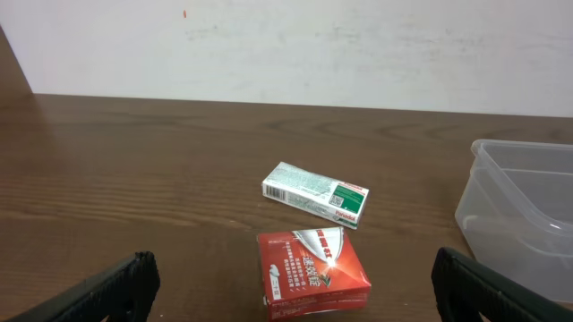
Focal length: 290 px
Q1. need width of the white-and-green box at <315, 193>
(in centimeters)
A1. Maybe 5 centimeters.

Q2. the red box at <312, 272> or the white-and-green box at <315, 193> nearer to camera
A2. The red box, it seems.

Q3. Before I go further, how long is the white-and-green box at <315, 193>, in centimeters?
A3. Approximately 12 centimeters.

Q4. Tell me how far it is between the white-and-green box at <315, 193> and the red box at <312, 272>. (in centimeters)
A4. Looks like 11 centimeters.

